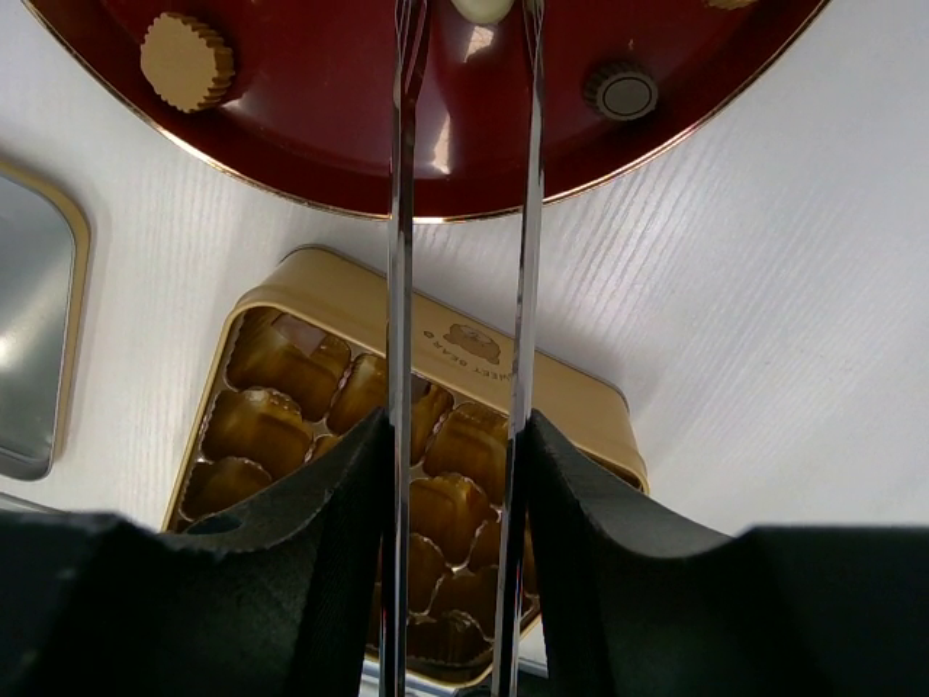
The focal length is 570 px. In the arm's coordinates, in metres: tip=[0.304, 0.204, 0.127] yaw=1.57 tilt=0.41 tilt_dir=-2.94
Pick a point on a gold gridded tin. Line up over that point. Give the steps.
Gold gridded tin: at (298, 373)
Spot straight below the gripper: (482, 272)
Offset right in the image ≈ -0.074 m
Offset up in the image ≈ -0.034 m
Image right, in the arm's axes = (cos(yaw), sin(yaw)) = (cos(1.57), sin(1.57)) = (0.001, 1.000)
Image up, in the arm's axes = (-sin(yaw), cos(yaw)) = (-1.000, 0.001)
Move = offset right × image right + offset up × image up = -0.074 × (0.001, 1.000) + (-0.034) × (-1.000, 0.001) = (0.034, -0.074) m
New position = tip + move = (0.304, 0.204) + (0.034, -0.074) = (0.338, 0.130) m
Distance to move = √(0.034² + (-0.074)²) = 0.081 m
Already lined up (within 0.02 m)? 0.081 ≥ 0.02, so no
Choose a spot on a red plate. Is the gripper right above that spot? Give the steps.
Red plate: at (301, 127)
Spot straight below the gripper: (482, 272)
Offset right in the image ≈ -0.072 m
Offset up in the image ≈ 0.059 m
Image right, in the arm's axes = (cos(yaw), sin(yaw)) = (cos(1.57), sin(1.57)) = (0.001, 1.000)
Image up, in the arm's axes = (-sin(yaw), cos(yaw)) = (-1.000, 0.001)
Move = offset right × image right + offset up × image up = -0.072 × (0.001, 1.000) + 0.059 × (-1.000, 0.001) = (-0.059, -0.072) m
New position = tip + move = (0.304, 0.204) + (-0.059, -0.072) = (0.245, 0.132) m
Distance to move = √((-0.059)² + (-0.072)²) = 0.093 m
Lined up (within 0.02 m)? 0.093 ≥ 0.02, so no
